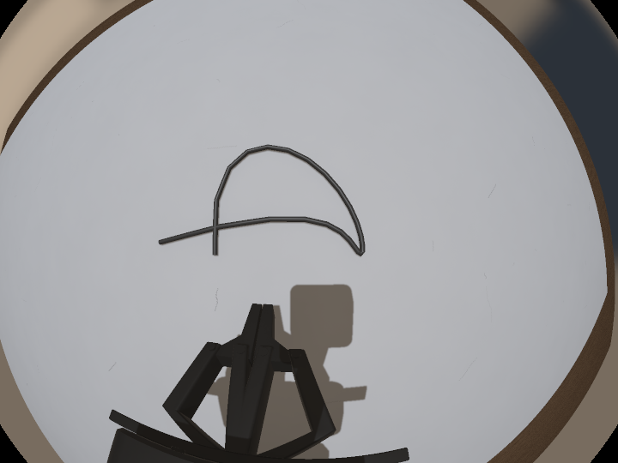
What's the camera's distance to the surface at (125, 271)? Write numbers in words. fourteen centimetres
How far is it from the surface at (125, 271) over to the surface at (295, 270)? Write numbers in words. fourteen centimetres
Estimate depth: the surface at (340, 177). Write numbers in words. sixteen centimetres
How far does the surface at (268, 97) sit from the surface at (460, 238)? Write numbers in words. twenty centimetres
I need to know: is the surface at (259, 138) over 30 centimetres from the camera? nope
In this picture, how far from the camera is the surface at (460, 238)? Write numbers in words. fifteen centimetres
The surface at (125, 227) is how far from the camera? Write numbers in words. fifteen centimetres
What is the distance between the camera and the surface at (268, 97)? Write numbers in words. sixteen centimetres
